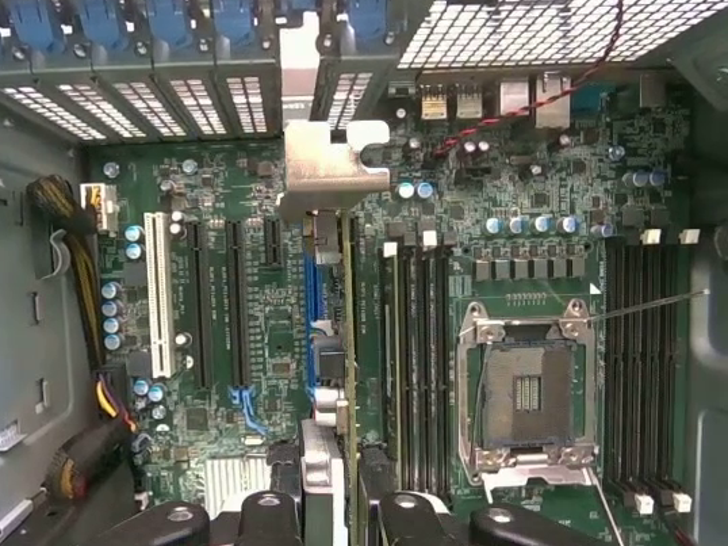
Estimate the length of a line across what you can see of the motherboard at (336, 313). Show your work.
True span ≈ 31.6 cm
Edges: (103, 303), (683, 328)
Span in pixels = sqrt((683 - 103)^2 + (328 - 303)^2) = 581 px
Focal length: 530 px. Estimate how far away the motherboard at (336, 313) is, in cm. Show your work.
Depth = focal length * true span / span in pixels = 530 * 31.6 / 581 = 28.8 cm
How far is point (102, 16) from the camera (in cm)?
16.0
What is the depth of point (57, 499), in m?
0.22
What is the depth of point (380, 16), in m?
0.16
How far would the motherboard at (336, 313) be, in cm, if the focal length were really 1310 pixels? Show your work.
Depth = focal length * true span / span in pixels = 1310 * 31.6 / 581 = 71.2 cm
